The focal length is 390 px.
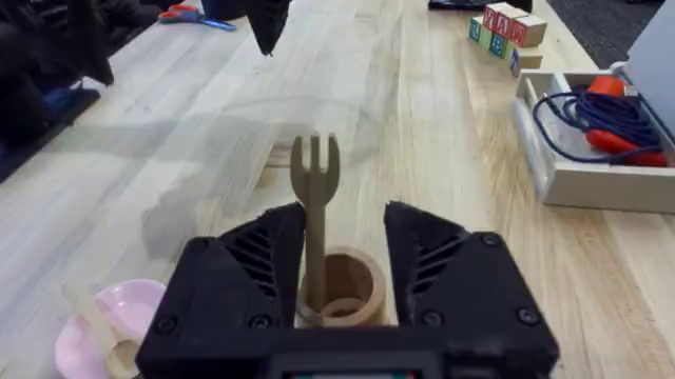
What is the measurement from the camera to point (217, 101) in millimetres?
526

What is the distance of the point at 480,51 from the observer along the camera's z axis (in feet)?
1.942

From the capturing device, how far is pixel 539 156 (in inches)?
15.00

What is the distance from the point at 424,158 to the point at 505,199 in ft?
0.300

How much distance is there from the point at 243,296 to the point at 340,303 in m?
0.153

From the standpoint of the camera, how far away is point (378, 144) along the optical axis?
1.411 feet

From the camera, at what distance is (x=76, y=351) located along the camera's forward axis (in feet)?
0.860

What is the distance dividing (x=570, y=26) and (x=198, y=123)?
3.174 metres

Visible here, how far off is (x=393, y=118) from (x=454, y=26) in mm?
312

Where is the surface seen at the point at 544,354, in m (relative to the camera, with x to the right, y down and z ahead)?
(0.053, 0.045, 0.101)

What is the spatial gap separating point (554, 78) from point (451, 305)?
0.410 m

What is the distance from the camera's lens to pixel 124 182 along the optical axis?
0.411 metres

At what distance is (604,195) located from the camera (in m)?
0.327

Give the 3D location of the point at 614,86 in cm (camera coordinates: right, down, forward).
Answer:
(27.9, -10.0, 39.4)

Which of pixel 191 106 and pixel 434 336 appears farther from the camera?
pixel 191 106

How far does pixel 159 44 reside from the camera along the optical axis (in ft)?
2.280

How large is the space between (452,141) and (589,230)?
6.21 inches

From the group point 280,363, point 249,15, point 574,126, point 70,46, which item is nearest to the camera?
point 280,363

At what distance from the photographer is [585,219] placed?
1.083ft

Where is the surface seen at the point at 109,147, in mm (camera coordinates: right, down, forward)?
(-278, -43, 461)

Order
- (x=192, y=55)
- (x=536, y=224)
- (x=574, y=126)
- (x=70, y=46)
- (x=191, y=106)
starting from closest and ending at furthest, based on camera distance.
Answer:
(x=70, y=46), (x=536, y=224), (x=574, y=126), (x=191, y=106), (x=192, y=55)

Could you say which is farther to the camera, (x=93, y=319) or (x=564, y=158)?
(x=564, y=158)

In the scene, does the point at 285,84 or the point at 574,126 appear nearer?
the point at 574,126
